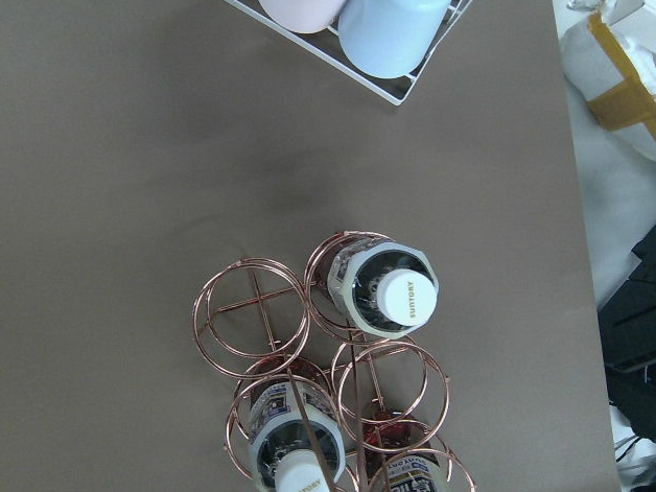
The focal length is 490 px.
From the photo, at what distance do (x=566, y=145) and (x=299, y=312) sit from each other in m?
0.32

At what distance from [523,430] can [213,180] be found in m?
0.40

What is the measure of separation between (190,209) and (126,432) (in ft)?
0.73

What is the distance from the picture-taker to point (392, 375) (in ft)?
1.59

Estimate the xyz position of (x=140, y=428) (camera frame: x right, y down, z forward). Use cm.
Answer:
(-18.0, 17.5, 46.5)

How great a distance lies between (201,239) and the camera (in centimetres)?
46.3

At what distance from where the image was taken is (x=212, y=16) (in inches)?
17.98

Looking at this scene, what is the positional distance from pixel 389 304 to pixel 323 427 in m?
0.10

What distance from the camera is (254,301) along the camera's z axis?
46.8cm

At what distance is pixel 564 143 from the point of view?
48.7 cm

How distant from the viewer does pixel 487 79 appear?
1.571 feet

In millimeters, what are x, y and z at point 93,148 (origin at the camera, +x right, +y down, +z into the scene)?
(-218, -90, 452)

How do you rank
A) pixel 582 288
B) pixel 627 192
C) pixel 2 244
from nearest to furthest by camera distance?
pixel 2 244
pixel 582 288
pixel 627 192

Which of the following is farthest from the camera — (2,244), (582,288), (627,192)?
(627,192)

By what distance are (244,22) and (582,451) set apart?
548 mm

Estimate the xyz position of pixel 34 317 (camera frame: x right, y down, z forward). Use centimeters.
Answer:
(-27.4, 6.6, 45.3)

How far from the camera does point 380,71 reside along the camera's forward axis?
384 millimetres

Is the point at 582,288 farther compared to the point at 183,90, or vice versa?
the point at 582,288

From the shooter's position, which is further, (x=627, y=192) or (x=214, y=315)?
(x=627, y=192)

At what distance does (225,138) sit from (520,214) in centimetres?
30.0

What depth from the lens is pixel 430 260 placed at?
0.48m

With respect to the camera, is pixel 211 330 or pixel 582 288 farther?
pixel 582 288

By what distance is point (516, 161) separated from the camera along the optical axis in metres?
0.48
